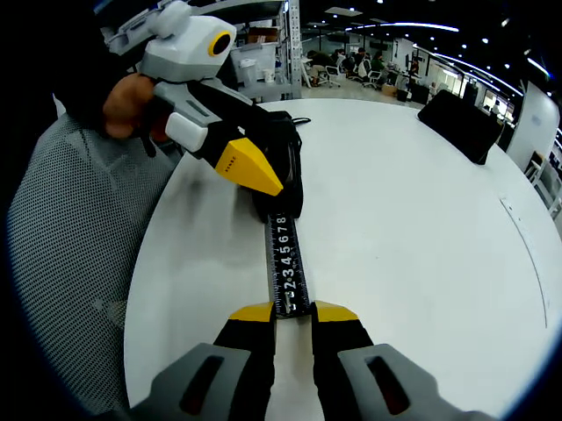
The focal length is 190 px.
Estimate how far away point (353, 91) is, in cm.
319.5
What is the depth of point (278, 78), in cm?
91.5
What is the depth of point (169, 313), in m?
0.117
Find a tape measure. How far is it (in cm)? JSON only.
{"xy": [291, 300], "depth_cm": 11.4}
